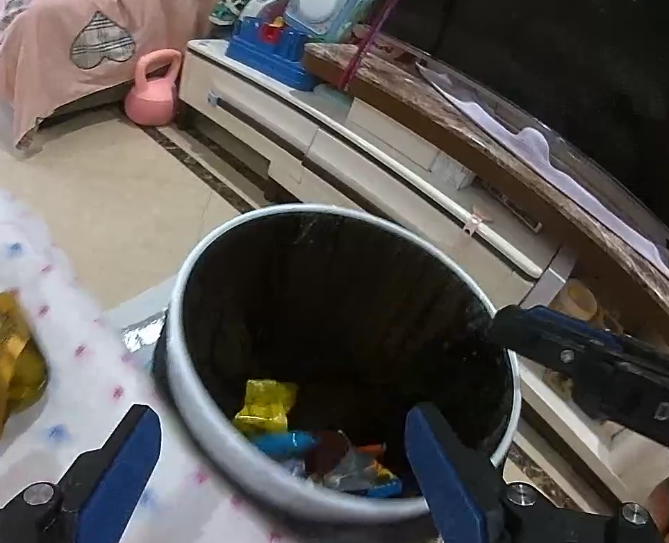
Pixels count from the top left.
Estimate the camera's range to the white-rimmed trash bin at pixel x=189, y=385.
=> around 165 mm
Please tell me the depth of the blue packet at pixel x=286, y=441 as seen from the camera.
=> around 294 mm
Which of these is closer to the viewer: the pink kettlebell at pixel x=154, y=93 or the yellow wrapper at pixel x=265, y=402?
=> the yellow wrapper
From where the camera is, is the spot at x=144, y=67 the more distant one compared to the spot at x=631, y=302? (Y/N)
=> Y
